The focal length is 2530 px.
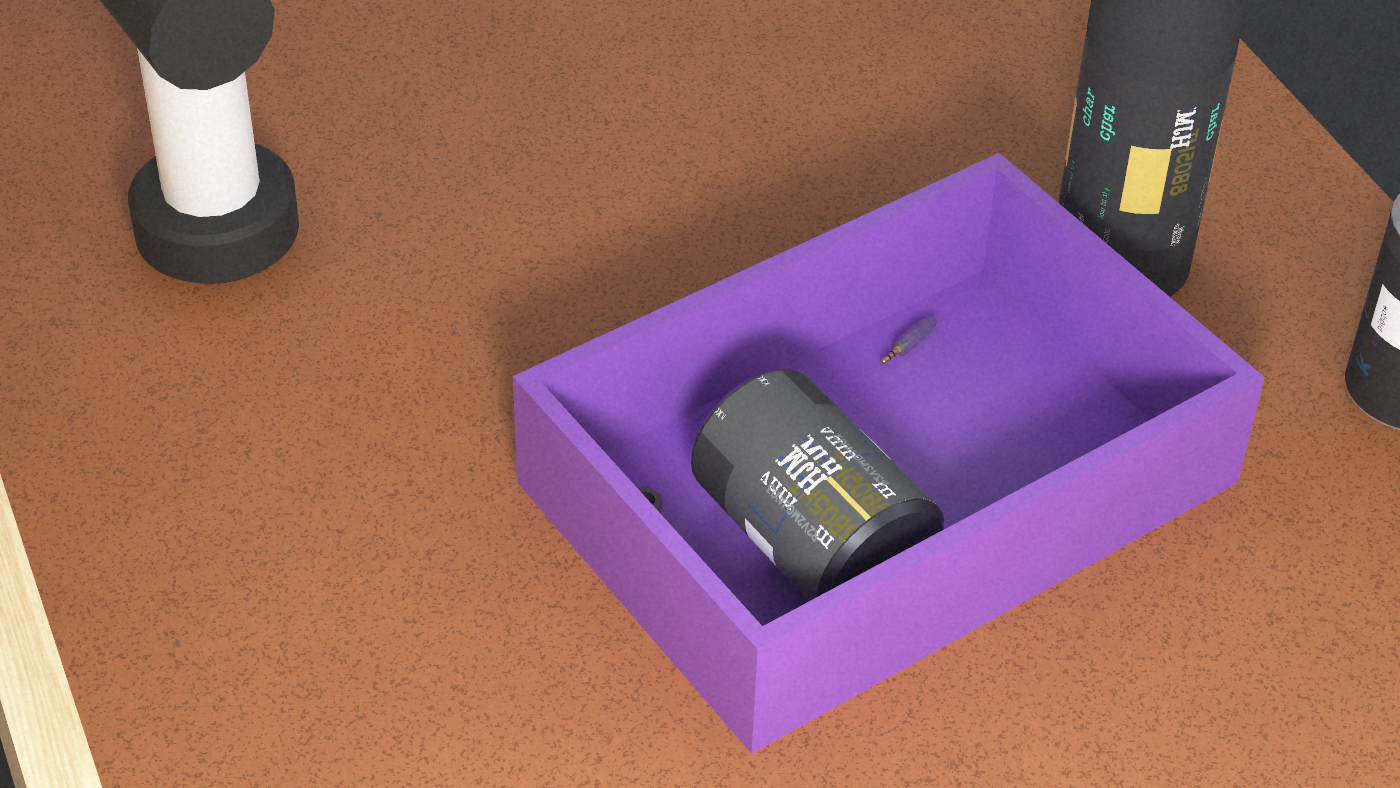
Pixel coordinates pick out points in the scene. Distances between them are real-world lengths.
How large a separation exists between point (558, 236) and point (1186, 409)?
0.373 meters

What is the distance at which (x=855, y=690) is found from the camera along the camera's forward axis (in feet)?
3.828

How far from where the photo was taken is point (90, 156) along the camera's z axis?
1428 mm

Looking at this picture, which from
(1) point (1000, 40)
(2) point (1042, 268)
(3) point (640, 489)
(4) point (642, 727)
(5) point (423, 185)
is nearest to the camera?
(4) point (642, 727)

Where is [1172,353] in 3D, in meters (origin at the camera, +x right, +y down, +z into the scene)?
(0.234, -0.020, 1.256)

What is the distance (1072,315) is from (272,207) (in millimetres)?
426

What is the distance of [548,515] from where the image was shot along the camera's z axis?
1.241 meters

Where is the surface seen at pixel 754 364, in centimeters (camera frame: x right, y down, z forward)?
(2.8, -1.5, 130.0)

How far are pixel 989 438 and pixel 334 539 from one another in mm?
332

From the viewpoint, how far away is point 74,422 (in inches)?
50.48

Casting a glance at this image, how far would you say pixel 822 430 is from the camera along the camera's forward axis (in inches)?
46.57

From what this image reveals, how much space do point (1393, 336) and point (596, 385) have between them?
1.301ft

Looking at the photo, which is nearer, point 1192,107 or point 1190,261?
point 1192,107

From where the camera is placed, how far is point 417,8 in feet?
5.022

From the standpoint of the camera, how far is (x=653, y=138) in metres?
1.449

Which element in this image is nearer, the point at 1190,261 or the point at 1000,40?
the point at 1190,261

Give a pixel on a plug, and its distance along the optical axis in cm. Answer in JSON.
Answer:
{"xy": [911, 338], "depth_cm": 132.1}

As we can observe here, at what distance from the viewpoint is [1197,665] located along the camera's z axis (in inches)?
46.73
